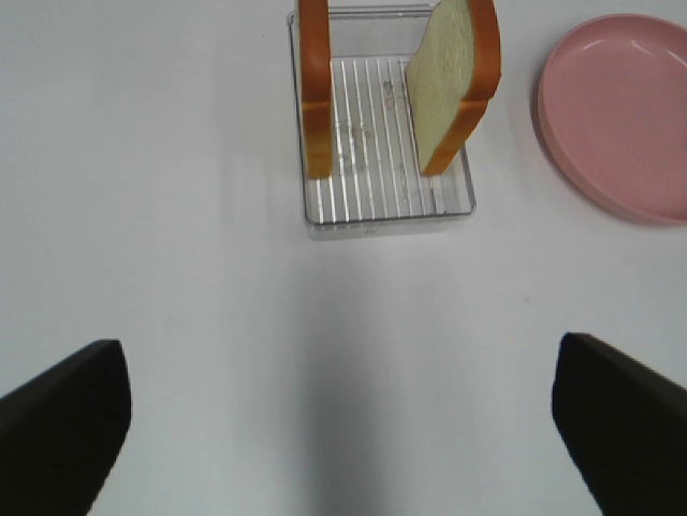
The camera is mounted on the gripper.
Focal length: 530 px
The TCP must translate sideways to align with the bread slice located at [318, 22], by 0.4 inches left.
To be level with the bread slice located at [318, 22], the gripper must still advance 10.4 inches.
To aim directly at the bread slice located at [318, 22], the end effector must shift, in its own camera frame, up.
